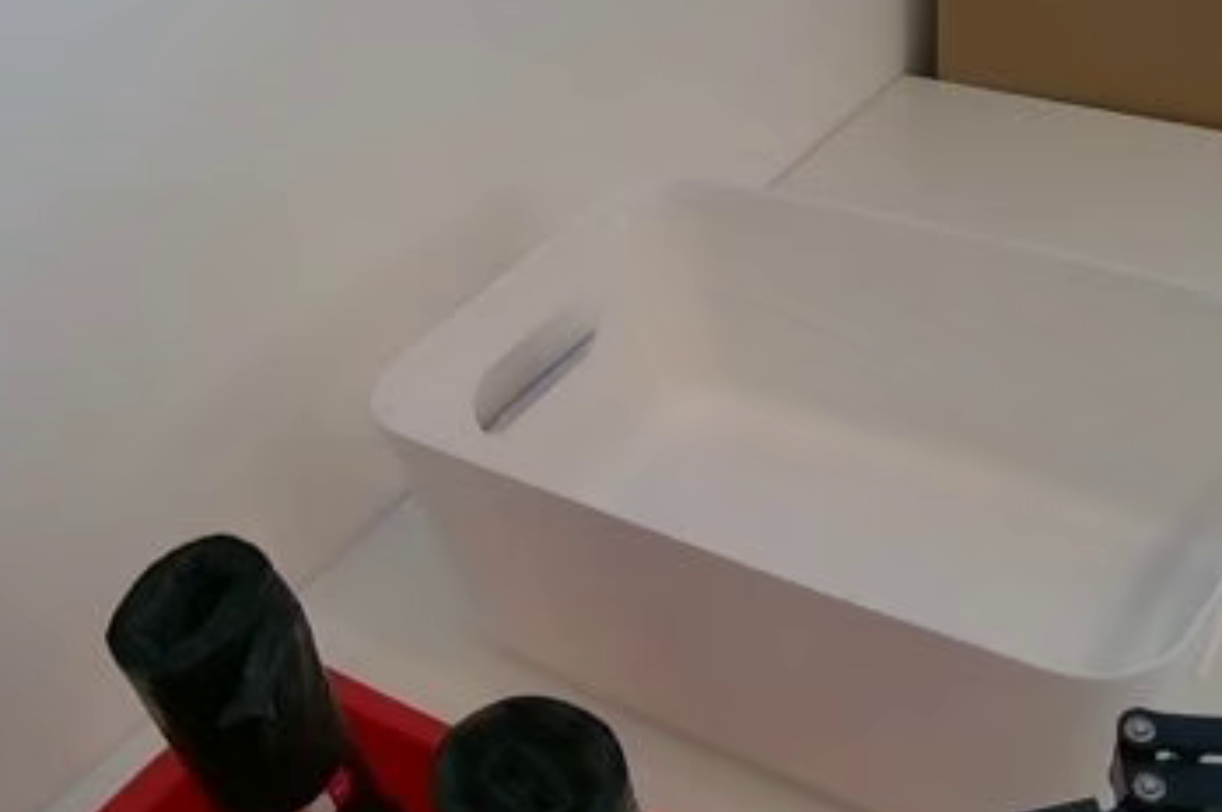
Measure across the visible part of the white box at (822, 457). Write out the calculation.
Physical size ≈ 21.6 cm
Edges: (714, 744), (910, 227)
Size in pixels = √((910 - 714)² + (744 - 227)²) = 553 px
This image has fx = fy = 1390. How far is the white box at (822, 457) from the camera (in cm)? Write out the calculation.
Depth = focal length × physical size / size in pixels = 1390 × 21.6 / 553 = 54.3 cm
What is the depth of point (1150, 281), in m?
0.503
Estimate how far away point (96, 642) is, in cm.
50.7
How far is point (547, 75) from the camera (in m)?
0.638
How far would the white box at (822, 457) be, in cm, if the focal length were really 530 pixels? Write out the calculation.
Depth = focal length × physical size / size in pixels = 530 × 21.6 / 553 = 20.7 cm
